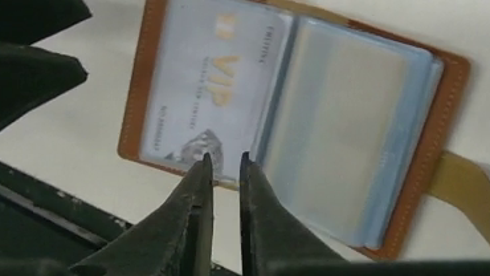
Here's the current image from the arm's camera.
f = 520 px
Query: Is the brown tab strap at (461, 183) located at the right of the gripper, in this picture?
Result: yes
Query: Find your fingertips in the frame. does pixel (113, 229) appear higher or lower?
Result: lower
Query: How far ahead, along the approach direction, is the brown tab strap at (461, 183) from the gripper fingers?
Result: 3.5 centimetres
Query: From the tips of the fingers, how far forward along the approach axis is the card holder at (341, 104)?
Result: 7.7 centimetres
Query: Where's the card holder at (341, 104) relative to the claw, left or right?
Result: right
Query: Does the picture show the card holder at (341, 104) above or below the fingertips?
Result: above
